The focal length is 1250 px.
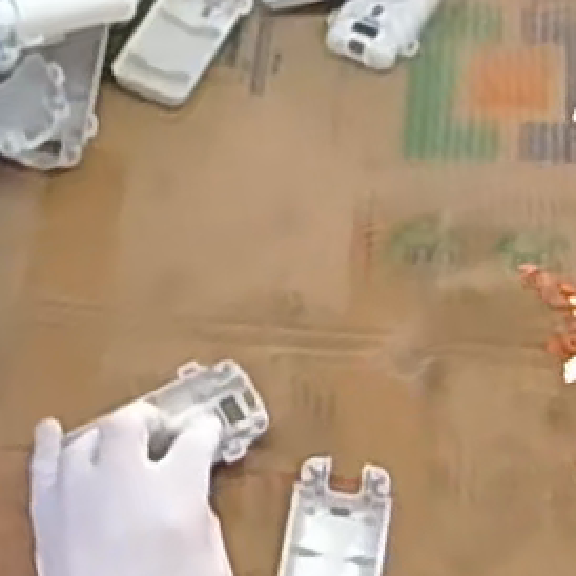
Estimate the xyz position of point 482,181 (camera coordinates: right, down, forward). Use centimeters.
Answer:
(9.9, -5.4, 65.3)

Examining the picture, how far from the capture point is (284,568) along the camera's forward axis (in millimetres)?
554

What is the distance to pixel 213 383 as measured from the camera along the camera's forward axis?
0.59 metres

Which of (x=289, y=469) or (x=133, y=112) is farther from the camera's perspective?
(x=133, y=112)

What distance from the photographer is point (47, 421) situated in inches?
22.93

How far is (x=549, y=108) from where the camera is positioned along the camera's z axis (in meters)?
0.67

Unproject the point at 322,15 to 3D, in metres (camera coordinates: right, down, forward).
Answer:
(0.018, -0.147, 0.700)

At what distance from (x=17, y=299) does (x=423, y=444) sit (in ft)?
0.70

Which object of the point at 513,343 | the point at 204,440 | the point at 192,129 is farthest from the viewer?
the point at 192,129

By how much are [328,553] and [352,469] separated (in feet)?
0.14

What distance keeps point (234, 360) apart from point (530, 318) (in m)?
0.15

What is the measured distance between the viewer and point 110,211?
0.65 meters

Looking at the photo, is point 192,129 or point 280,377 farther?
point 192,129

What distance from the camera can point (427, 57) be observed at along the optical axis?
2.281ft

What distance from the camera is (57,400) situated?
23.31 inches

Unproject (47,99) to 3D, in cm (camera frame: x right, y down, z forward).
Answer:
(-12.0, -9.3, 62.9)

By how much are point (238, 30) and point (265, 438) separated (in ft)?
0.78

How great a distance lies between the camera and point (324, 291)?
0.62m

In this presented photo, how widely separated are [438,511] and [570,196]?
0.18m

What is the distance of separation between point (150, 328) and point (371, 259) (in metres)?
0.12

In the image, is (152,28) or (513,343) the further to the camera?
(152,28)

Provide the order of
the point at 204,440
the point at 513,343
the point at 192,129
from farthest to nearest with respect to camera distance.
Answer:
the point at 192,129 > the point at 513,343 > the point at 204,440

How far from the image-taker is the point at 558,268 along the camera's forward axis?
0.63m
